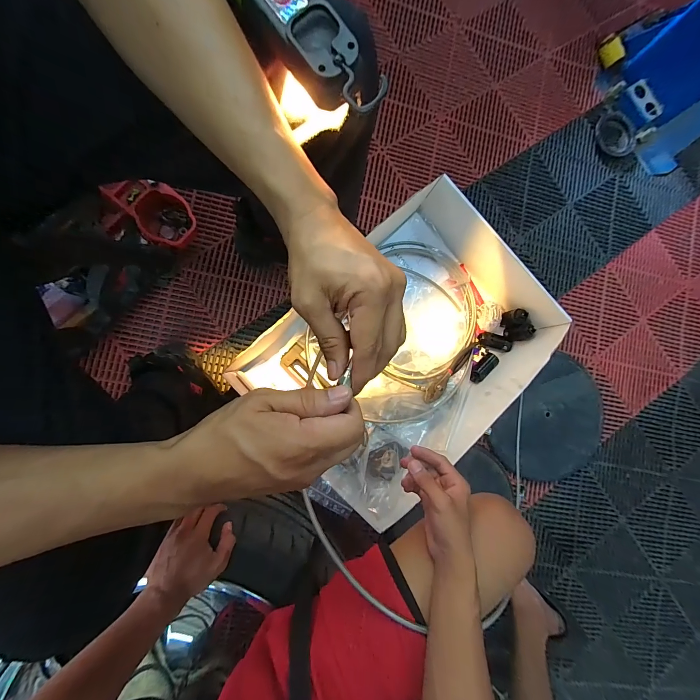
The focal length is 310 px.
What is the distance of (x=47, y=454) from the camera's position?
19.3cm

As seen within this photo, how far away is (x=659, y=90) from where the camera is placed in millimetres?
914

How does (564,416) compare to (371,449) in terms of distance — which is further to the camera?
(564,416)

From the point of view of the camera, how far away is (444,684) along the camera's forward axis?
31.2 cm

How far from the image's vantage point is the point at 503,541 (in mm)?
395

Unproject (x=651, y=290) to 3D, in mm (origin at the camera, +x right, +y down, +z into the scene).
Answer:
(891, -177, 923)

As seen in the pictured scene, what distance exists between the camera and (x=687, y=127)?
0.937 metres

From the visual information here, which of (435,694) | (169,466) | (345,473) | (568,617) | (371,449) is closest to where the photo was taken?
(169,466)

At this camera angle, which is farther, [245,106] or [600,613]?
[600,613]

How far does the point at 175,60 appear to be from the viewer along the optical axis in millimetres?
202

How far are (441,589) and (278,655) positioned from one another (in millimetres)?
207

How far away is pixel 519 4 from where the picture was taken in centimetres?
90.8

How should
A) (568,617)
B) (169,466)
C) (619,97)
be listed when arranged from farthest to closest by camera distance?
(619,97) > (568,617) > (169,466)

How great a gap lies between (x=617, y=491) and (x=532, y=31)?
1345 mm

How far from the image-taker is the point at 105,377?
0.644 metres

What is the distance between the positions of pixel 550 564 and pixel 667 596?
0.375 metres

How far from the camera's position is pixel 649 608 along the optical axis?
0.863 meters

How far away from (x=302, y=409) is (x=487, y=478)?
734 millimetres

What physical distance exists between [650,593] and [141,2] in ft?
4.827

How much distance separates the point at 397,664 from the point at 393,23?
134.3 cm

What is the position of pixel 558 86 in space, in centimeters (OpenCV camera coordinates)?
(61.2, -77.6, 91.8)

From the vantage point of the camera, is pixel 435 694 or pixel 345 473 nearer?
pixel 435 694

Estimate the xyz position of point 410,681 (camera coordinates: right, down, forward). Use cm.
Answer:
(7.0, 38.2, 35.9)
